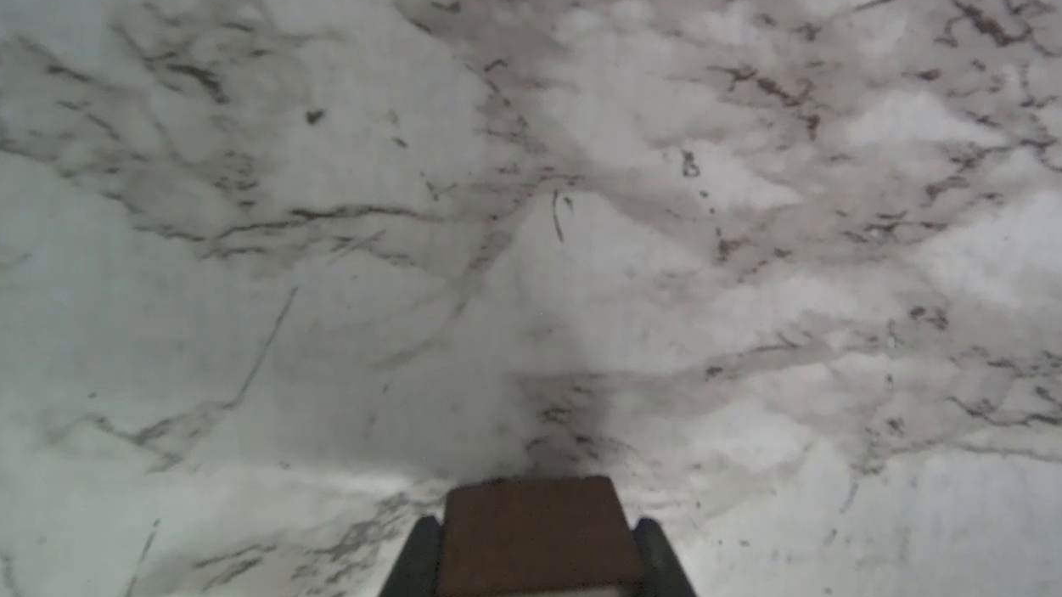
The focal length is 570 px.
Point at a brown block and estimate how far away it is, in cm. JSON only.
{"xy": [539, 554], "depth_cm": 8.1}
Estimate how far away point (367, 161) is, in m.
0.099
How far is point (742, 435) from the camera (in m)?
0.112
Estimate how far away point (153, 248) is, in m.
0.098
